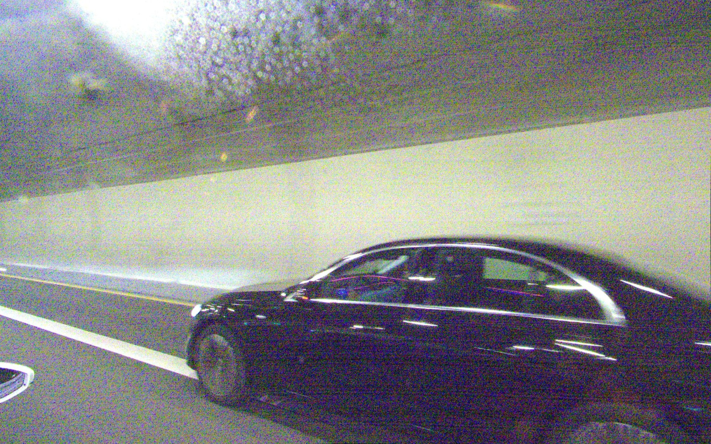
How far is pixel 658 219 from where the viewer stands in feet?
16.8

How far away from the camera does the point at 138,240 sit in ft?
39.9

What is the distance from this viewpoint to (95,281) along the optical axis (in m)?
10.7

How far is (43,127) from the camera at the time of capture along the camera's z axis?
12483 mm

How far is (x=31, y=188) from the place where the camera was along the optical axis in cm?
1605

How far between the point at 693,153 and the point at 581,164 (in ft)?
4.17

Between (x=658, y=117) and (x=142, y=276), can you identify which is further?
(x=142, y=276)

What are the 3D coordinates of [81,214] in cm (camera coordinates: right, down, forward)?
(-1079, -52, 1429)

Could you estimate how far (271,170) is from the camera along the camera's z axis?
28.7 ft

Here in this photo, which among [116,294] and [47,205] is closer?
[116,294]

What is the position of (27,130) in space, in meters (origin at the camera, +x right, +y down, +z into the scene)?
(-11.88, -3.42, 13.14)

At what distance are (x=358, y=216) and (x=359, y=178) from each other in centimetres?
75

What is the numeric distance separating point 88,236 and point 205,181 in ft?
24.6

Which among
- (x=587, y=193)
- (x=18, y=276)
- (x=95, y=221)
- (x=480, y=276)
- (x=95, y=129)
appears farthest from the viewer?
(x=95, y=221)

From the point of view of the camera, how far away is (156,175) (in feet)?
36.4

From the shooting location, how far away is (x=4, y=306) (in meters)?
7.42

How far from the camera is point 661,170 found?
5.04m

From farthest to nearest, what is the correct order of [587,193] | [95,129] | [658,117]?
[95,129] > [587,193] > [658,117]

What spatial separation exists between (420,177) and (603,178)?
2.86 meters

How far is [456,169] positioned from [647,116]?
2702 mm

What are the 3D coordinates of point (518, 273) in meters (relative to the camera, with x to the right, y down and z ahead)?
(0.98, 0.26, 2.19)

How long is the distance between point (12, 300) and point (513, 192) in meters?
10.8

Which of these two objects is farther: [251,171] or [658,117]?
[251,171]
